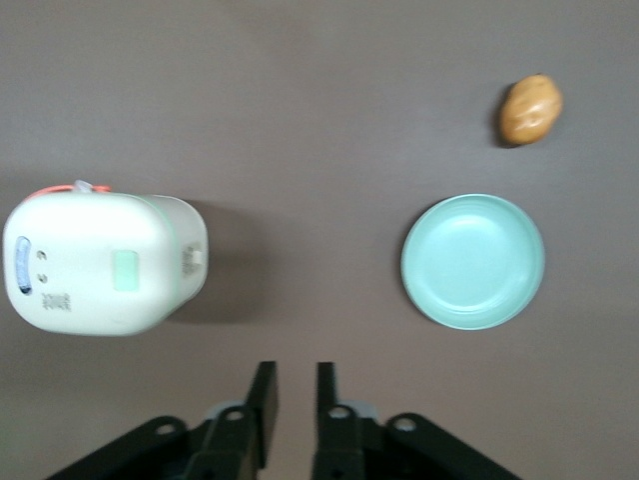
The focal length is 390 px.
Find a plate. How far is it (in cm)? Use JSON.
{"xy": [473, 261], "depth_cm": 56.5}
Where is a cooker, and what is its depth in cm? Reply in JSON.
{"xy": [100, 263], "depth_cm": 40.7}
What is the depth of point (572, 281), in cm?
57.1
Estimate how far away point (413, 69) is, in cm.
54.6
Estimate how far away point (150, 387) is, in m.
0.613
